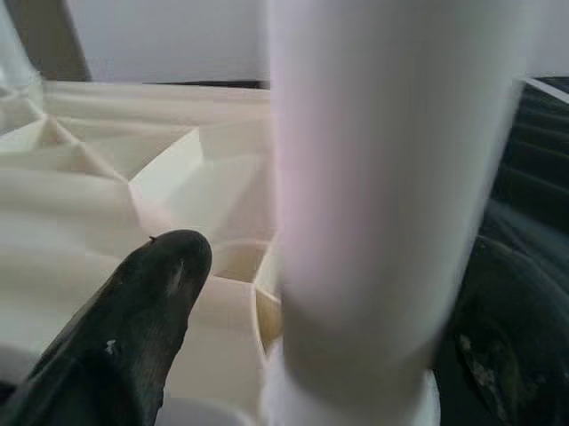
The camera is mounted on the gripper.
**Find the depth of pixel [284, 405]. Give it in centimetres.**
8.4

**Find the depth of pixel [126, 332]. Give it in centimetres.**
6.2

**Find the depth of pixel [280, 401]. Give it in centimetres.**
8.5

